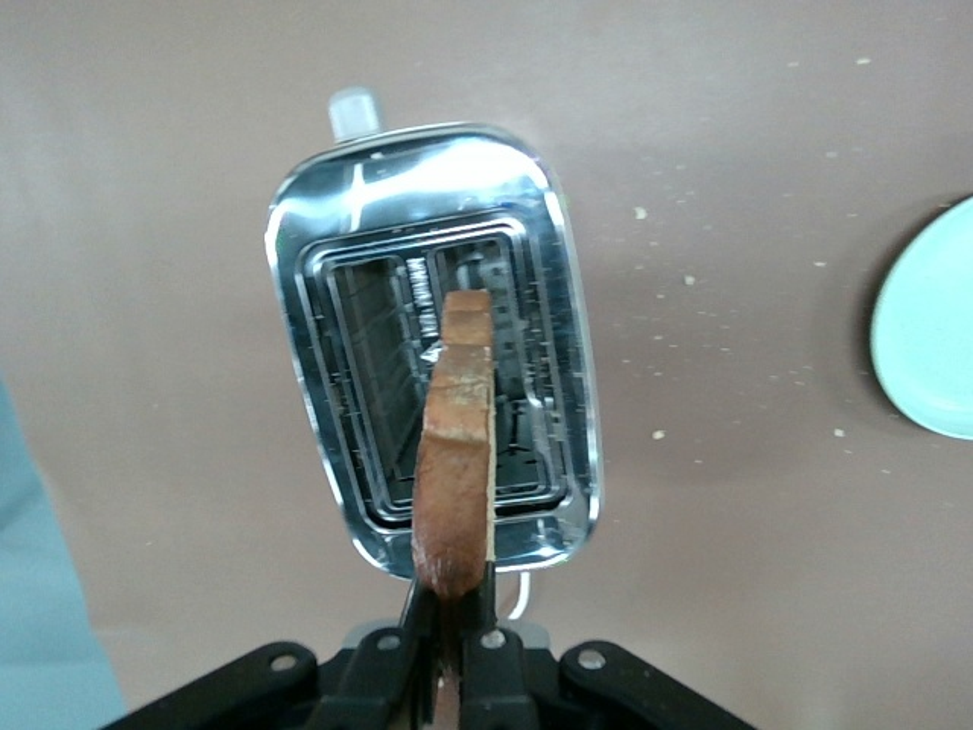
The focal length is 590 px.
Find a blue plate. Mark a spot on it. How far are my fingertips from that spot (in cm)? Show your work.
Where the fingertips would meet: pixel (454, 594), depth ≈ 16.4 cm
Blue plate: pixel (923, 311), depth ≈ 45.4 cm
Ahead = object depth - fingertip depth = 45.4 - 16.4 = 29.0 cm
Right of the fingertips ≈ 34.6 cm
Down from the fingertips ≈ -10.9 cm
Straight-line distance = sqrt(ahead^2 + right^2 + down^2) = sqrt(29.0^2 + 34.6^2 + (-10.9)^2) = 46.4 cm
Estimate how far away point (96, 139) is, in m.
0.457
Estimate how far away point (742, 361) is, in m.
0.482
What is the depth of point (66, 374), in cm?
52.0
